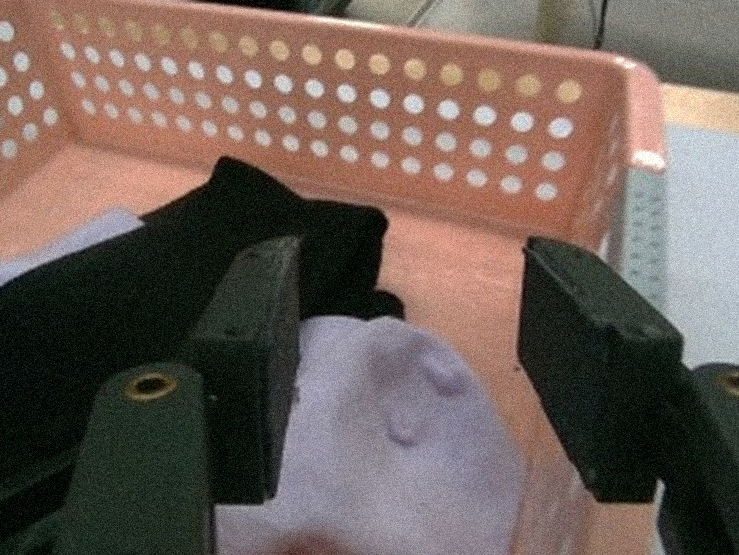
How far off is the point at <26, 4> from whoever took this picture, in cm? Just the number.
27.0

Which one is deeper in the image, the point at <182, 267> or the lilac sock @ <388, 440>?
point at <182, 267>

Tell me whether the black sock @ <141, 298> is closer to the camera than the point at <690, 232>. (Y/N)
Y

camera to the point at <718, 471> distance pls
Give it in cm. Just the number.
6.1

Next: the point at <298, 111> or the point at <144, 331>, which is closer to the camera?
point at <144, 331>

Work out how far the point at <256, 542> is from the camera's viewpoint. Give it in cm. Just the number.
15.3

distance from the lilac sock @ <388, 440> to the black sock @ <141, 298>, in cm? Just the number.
9.2

